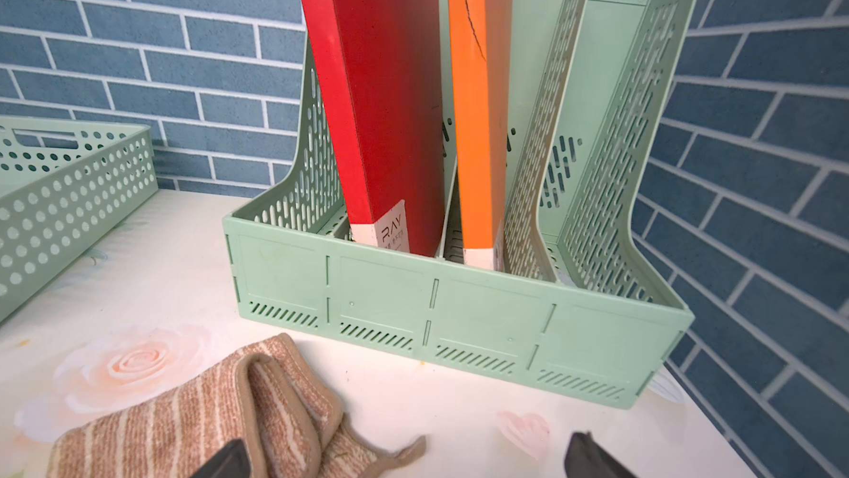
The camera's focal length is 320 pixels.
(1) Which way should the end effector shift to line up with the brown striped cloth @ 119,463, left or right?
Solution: left
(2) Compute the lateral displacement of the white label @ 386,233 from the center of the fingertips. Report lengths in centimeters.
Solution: left: 1.0 cm
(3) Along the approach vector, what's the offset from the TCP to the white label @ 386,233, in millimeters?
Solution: roughly 176 mm
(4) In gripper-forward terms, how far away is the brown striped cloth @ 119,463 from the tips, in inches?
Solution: roughly 1.7 in
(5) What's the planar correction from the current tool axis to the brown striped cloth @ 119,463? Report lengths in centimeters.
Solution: left: 14.6 cm and down: 7.5 cm
